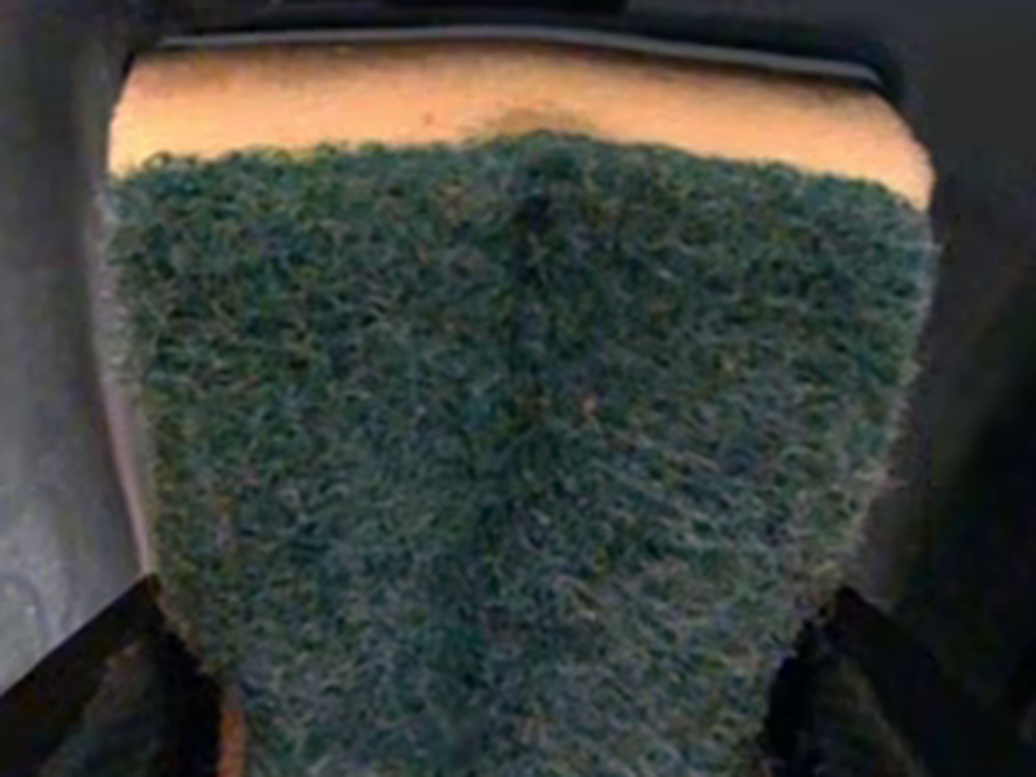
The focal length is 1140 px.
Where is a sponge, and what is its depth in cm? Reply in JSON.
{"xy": [526, 274], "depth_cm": 7.4}
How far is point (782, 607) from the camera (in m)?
0.079
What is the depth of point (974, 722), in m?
0.067
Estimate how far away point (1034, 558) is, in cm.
11.4
